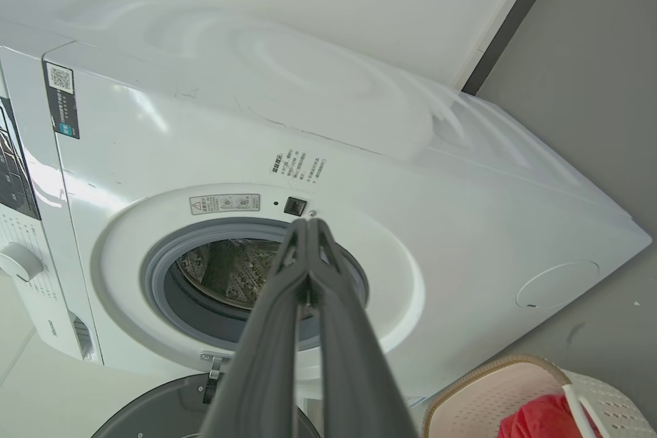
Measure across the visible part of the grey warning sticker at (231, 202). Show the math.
Actual span ≈ 8.0 cm
Edges: (191, 205), (259, 201)
Apparent span = √((259 − 191)² + (205 − 201)²) = 68 px
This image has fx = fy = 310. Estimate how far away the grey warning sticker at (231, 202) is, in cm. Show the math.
Distance = focal length × actual span / apparent span = 310 × 8.0 / 68 = 36.5 cm
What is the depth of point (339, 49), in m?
0.676
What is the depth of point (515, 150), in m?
0.478
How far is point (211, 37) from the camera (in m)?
0.410
